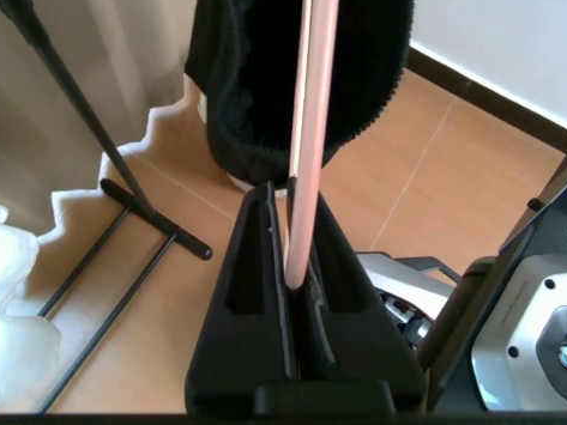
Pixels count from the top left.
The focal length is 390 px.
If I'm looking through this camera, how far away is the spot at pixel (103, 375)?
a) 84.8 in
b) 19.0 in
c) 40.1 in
c
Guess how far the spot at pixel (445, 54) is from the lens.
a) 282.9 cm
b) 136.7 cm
b
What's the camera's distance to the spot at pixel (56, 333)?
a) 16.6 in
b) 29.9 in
b
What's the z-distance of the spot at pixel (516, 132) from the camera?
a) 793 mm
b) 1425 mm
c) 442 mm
b
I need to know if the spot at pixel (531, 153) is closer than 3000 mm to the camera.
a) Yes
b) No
a
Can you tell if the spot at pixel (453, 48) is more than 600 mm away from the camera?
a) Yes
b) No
a
